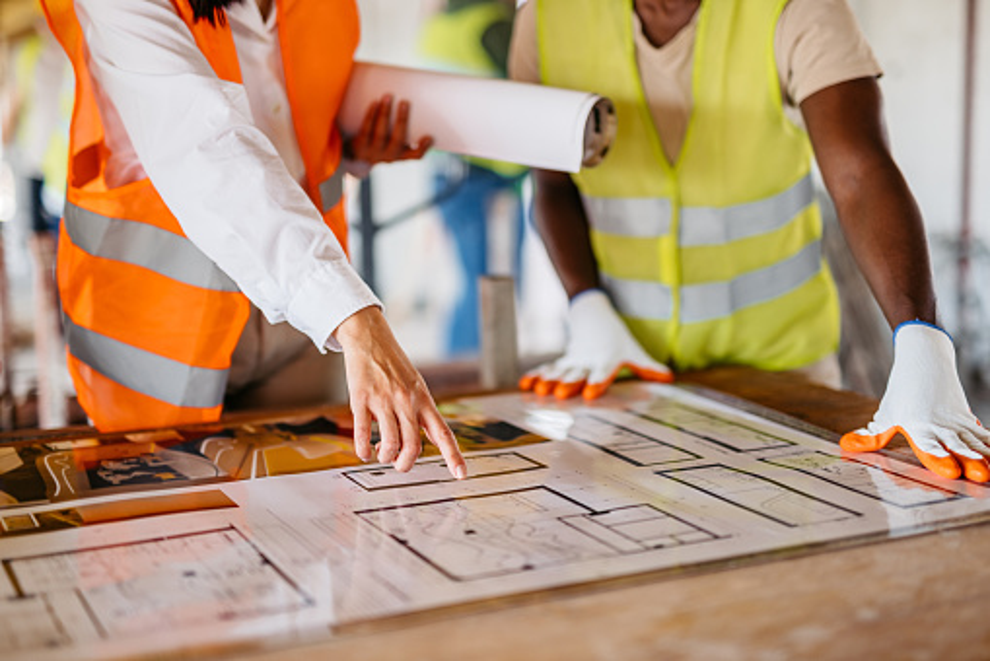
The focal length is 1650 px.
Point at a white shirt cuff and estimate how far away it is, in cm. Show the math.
Location: (329, 304)
Endpoints: (300, 329), (358, 277)
Size in pixels = sqrt((358 - 300)**2 + (329 - 277)**2) = 78 px
True size ~ 8.5 cm
Distance from the camera = focal length * true size / size in pixels = 1650 * 8.5 / 78 = 179.8 cm
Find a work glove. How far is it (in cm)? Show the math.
Location: (594, 352)
Endpoints: (520, 385), (631, 337)
Size in pixels = sqrt((631 - 520)**2 + (385 - 337)**2) = 121 px
True size ~ 16.9 cm
Distance from the camera = focal length * true size / size in pixels = 1650 * 16.9 / 121 = 230.5 cm
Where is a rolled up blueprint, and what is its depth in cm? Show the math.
Location: (489, 115)
Endpoints: (349, 90), (613, 137)
Size in pixels = sqrt((613 - 349)**2 + (137 - 90)**2) = 268 px
True size ~ 36.5 cm
Distance from the camera = focal length * true size / size in pixels = 1650 * 36.5 / 268 = 224.7 cm
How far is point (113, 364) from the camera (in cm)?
212.1
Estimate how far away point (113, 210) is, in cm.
205.6
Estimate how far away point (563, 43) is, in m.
2.389
